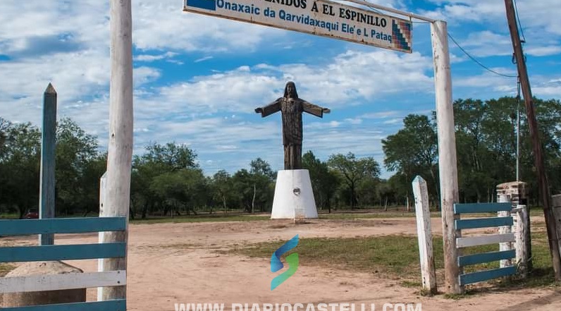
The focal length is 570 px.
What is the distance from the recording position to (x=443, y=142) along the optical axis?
29.4ft

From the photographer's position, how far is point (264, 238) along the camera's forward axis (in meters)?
19.3

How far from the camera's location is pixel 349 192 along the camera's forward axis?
78.0 m

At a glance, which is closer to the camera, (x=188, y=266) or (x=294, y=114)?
(x=188, y=266)

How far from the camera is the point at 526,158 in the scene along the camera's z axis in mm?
56528

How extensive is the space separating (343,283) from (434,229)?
12.8 metres

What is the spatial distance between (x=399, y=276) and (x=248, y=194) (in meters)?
64.3

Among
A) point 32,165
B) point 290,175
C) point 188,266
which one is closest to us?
point 188,266

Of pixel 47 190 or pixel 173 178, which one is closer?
pixel 47 190

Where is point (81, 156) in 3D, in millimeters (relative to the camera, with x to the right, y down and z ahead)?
(-16698, 118, 47245)

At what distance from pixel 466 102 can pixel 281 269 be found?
54027 millimetres

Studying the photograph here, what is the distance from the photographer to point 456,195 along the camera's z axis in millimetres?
8781

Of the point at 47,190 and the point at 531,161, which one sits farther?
the point at 531,161

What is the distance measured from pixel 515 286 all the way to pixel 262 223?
1725cm

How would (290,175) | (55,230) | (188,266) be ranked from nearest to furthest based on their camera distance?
(55,230), (188,266), (290,175)

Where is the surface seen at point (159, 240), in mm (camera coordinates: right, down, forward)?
(-4264, 3005, 19966)

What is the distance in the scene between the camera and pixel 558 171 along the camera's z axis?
190ft

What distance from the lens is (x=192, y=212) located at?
77.8m

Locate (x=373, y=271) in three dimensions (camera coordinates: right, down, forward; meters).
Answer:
(1.80, 2.24, 10.99)

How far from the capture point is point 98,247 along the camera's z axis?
212 inches

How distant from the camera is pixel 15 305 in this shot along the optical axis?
562 centimetres

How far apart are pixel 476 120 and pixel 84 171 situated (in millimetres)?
39771

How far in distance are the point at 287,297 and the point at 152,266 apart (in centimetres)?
506
